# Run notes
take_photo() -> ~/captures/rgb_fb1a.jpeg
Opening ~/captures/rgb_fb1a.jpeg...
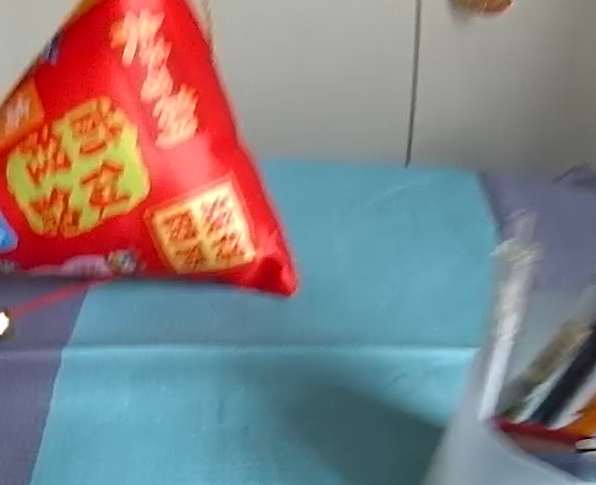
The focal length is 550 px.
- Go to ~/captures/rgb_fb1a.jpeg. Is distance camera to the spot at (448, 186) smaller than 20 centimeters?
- no
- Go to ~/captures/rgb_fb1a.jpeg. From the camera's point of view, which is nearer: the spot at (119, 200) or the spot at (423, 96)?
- the spot at (119, 200)
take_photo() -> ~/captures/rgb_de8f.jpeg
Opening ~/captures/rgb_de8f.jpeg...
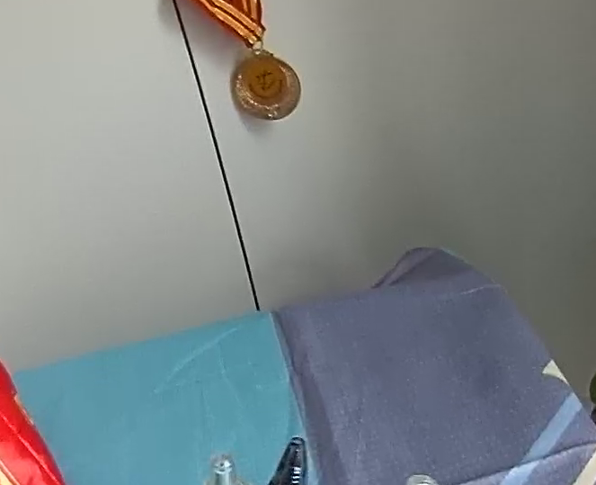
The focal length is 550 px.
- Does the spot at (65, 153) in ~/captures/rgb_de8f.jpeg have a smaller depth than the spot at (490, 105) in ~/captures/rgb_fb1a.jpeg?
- yes
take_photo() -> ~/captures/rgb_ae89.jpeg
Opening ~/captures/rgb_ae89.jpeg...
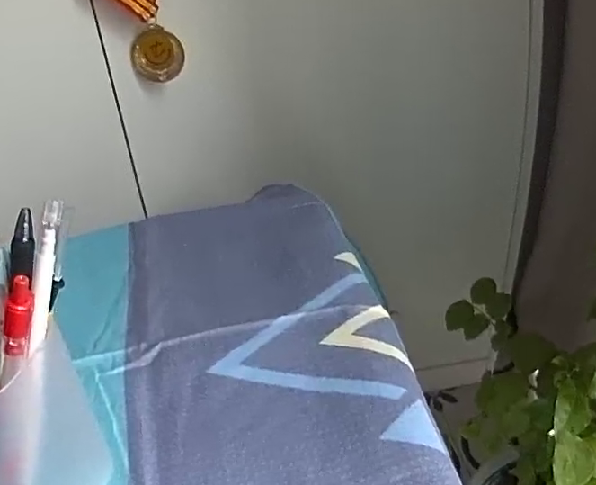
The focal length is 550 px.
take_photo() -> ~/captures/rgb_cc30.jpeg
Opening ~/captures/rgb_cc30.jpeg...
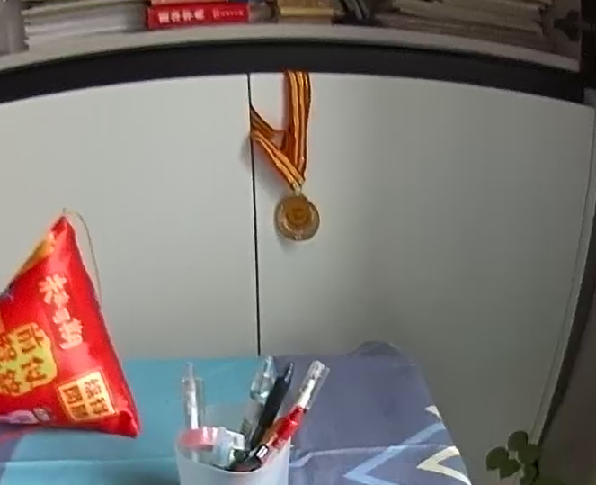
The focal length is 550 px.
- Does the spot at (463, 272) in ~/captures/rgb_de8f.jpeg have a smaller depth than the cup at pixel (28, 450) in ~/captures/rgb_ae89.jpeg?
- no
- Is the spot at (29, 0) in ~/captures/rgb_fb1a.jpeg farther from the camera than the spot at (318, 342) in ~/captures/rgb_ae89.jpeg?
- yes
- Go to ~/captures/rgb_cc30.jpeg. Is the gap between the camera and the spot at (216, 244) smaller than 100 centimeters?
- yes
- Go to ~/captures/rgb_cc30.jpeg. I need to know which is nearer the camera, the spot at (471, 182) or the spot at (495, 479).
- the spot at (471, 182)
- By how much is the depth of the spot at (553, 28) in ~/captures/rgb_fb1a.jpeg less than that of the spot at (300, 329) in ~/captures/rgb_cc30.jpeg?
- 31.9 centimeters
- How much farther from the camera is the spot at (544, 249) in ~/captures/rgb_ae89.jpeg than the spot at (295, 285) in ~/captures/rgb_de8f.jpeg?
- 21.5 centimeters
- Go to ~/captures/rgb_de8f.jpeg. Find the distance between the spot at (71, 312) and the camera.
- 57.7 centimeters
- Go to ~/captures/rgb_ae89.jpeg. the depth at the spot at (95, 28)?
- 55.6 centimeters
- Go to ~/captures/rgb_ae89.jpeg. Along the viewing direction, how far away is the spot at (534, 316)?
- 88.9 centimeters
